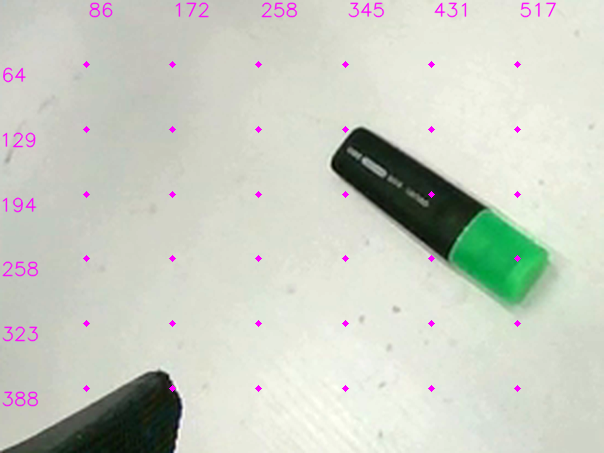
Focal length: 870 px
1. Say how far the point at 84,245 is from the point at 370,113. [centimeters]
Around 15.5 cm
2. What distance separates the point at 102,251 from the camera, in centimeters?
Around 43.4 cm
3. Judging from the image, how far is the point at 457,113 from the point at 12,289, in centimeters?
Around 23.6 cm
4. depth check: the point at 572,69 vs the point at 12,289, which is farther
The point at 12,289
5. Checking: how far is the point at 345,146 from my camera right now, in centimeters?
Around 38.1 cm
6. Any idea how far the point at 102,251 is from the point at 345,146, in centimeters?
Around 13.4 cm
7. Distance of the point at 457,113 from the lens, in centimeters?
Around 37.6 cm
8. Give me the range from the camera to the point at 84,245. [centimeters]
Around 44.0 cm
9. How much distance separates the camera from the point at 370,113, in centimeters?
Around 39.4 cm
